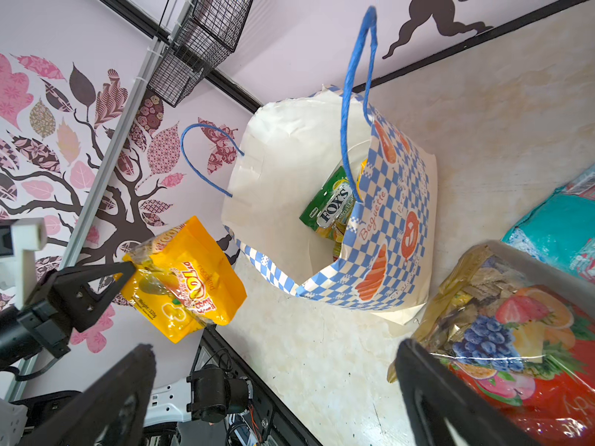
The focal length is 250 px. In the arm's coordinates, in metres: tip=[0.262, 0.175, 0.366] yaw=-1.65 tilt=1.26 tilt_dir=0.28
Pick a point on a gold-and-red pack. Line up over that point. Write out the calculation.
Gold-and-red pack: pixel (530, 335)
Where the gripper would land: (495, 393)
Offset right in the picture ≈ 0.051 m
Offset up in the picture ≈ 0.039 m
Picture right, in the arm's axes = (cos(yaw), sin(yaw)) = (cos(-1.65), sin(-1.65)) = (-0.079, -0.997)
Picture up, in the arm's axes = (-sin(yaw), cos(yaw)) = (0.997, -0.079)
Move = offset right × picture right + offset up × picture up = 0.051 × (-0.079, -0.997) + 0.039 × (0.997, -0.079) = (0.035, -0.054) m
New position = tip + move = (0.262, 0.175) + (0.035, -0.054) = (0.297, 0.121) m
Length of the move = √(0.035² + (-0.054)²) = 0.064 m
Lined up to begin with (within 0.02 m)? 0.064 ≥ 0.02, so no
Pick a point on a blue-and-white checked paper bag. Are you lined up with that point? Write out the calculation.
Blue-and-white checked paper bag: pixel (391, 239)
Where the gripper would land: (495, 393)
Offset right in the picture ≈ -0.010 m
Offset up in the picture ≈ 0.123 m
Picture right, in the arm's axes = (cos(yaw), sin(yaw)) = (cos(-1.65), sin(-1.65)) = (-0.079, -0.997)
Picture up, in the arm's axes = (-sin(yaw), cos(yaw)) = (0.997, -0.079)
Move = offset right × picture right + offset up × picture up = -0.010 × (-0.079, -0.997) + 0.123 × (0.997, -0.079) = (0.123, 0.000) m
New position = tip + move = (0.262, 0.175) + (0.123, 0.000) = (0.385, 0.175) m
Length of the move = √(0.123² + 0.000²) = 0.123 m
Lined up (within 0.02 m)? 0.123 ≥ 0.02, so no
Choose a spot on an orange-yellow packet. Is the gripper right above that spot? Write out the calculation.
Orange-yellow packet: pixel (183, 281)
Where the gripper would land: (495, 393)
Offset right in the picture ≈ -0.222 m
Offset up in the picture ≈ 0.107 m
Picture right, in the arm's axes = (cos(yaw), sin(yaw)) = (cos(-1.65), sin(-1.65)) = (-0.079, -0.997)
Picture up, in the arm's axes = (-sin(yaw), cos(yaw)) = (0.997, -0.079)
Move = offset right × picture right + offset up × picture up = -0.222 × (-0.079, -0.997) + 0.107 × (0.997, -0.079) = (0.124, 0.213) m
New position = tip + move = (0.262, 0.175) + (0.124, 0.213) = (0.386, 0.388) m
Length of the move = √(0.124² + 0.213²) = 0.246 m
Lined up (within 0.02 m)? 0.246 ≥ 0.02, so no
